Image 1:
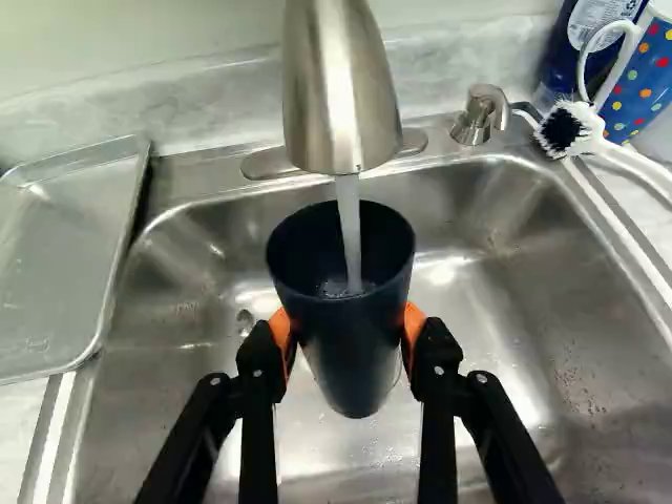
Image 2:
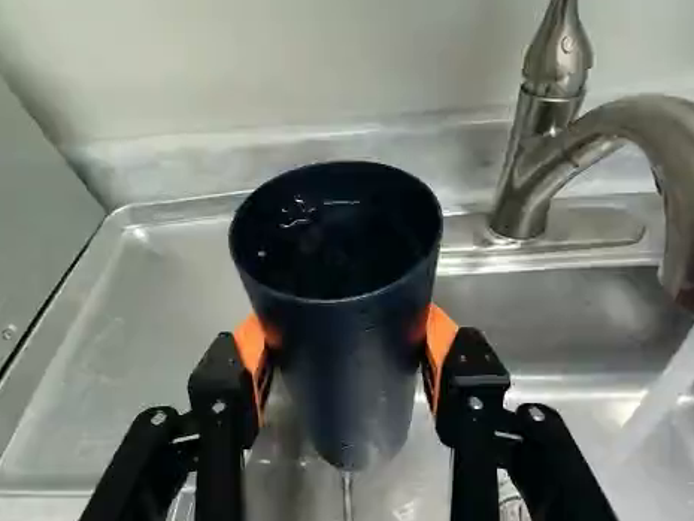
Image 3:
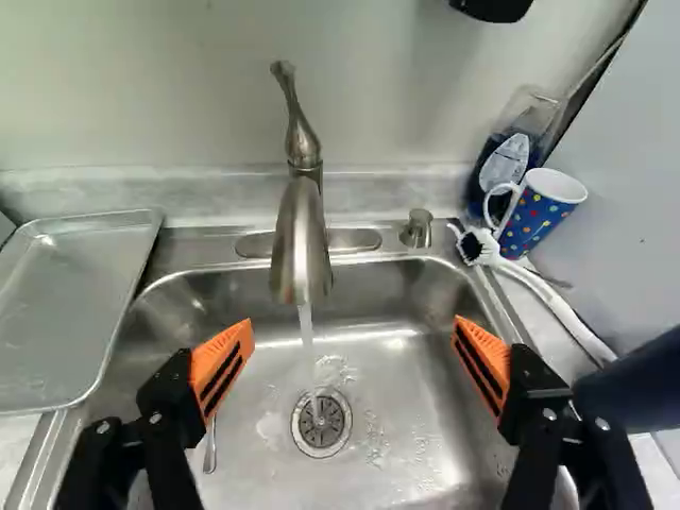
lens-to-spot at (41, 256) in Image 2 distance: 35 cm
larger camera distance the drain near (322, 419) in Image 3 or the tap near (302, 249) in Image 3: the drain
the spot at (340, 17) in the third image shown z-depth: 31 cm
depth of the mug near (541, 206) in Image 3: 37 cm
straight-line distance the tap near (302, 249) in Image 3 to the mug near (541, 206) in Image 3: 37 cm
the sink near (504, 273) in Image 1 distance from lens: 42 cm
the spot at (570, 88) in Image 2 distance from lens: 26 cm
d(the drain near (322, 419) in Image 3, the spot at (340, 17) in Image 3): 63 cm
